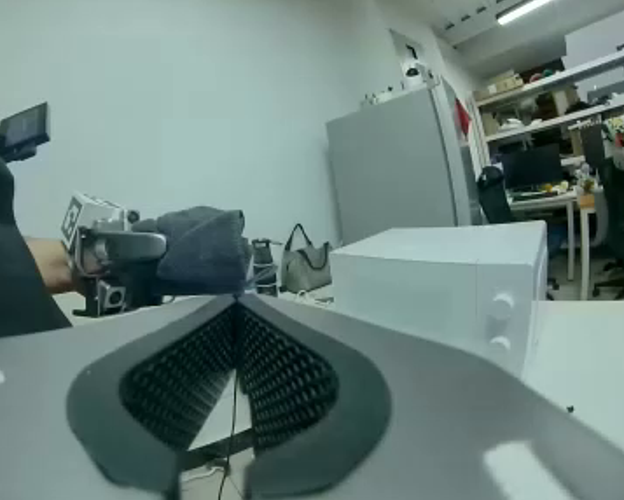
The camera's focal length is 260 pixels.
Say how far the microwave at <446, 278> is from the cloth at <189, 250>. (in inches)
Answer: 17.4 in
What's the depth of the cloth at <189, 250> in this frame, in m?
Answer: 0.229 m
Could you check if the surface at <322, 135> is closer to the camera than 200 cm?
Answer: yes
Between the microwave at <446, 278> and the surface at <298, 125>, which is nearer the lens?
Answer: the microwave at <446, 278>
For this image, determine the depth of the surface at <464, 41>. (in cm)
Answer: 273.4 cm
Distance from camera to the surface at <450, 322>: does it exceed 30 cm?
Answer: yes
